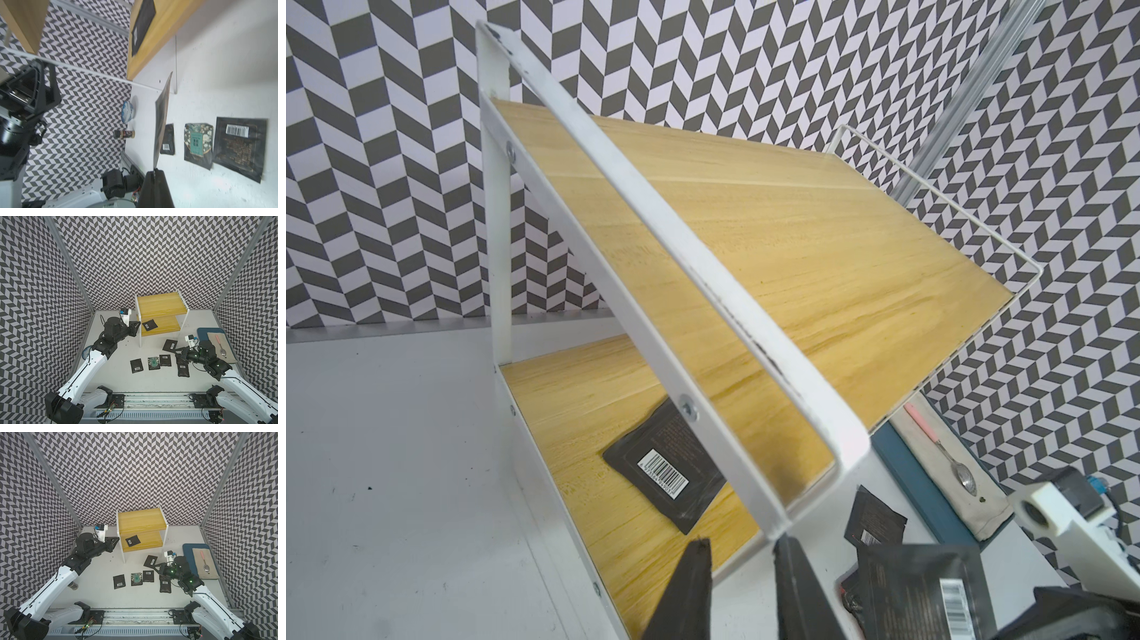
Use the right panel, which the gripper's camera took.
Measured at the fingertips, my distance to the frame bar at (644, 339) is 6 cm.
